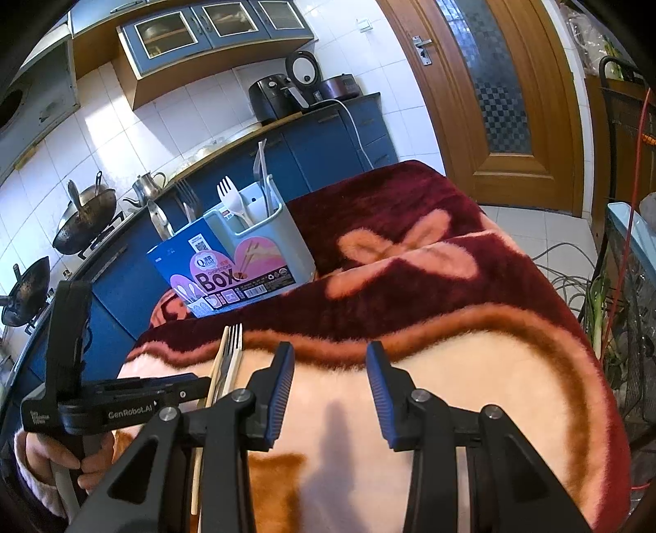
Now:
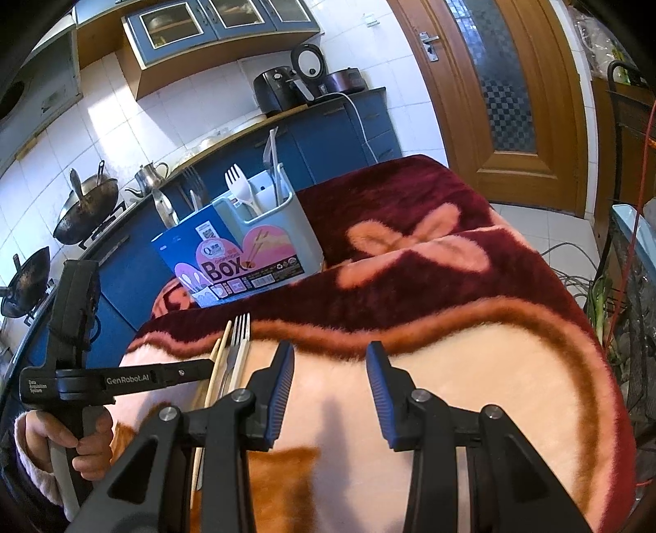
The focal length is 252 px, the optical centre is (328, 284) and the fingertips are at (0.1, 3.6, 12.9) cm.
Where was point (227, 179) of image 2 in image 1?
[219, 191]
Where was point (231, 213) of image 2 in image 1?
[222, 225]
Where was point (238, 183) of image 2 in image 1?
[230, 195]
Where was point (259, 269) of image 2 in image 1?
[251, 280]
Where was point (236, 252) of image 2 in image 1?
[228, 263]
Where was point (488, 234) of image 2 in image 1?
[478, 239]
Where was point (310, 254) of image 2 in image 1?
[301, 264]
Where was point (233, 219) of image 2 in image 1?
[224, 231]
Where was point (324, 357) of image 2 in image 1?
[312, 367]
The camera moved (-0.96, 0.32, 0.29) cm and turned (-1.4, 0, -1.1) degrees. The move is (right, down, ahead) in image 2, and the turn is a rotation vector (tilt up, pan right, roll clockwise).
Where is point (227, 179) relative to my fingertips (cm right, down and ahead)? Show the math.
Same point in image 1: (219, 191)
Lens distortion: too large to triangulate
Depth by eye ≈ 27.4 cm
Right of the camera ≈ -12.6 cm
Down from the camera ≈ -13.0 cm
From the fingertips = (right, down, depth) − fingertips = (-12.6, -13.0, 27.4) − (0.1, 3.6, 12.9) = (-12.7, -16.6, 14.5) cm
Is that point where the fingertips would close? no
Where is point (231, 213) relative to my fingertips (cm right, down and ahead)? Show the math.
Same point in image 1: (222, 225)
Lens distortion: small
With the camera's turn undone = (222, 225) rotated by (1.4, 0, 1.1) degrees = (223, 216)
Parallax in x = 223 − 231 = -8 px, too small to triangulate
Depth by eye ≈ 22.5 cm
Right of the camera ≈ -9.4 cm
Down from the camera ≈ -6.9 cm
From the fingertips = (right, down, depth) − fingertips = (-9.4, -6.9, 22.5) − (0.1, 3.6, 12.9) = (-9.5, -10.5, 9.6) cm
Is that point where the fingertips would close? no
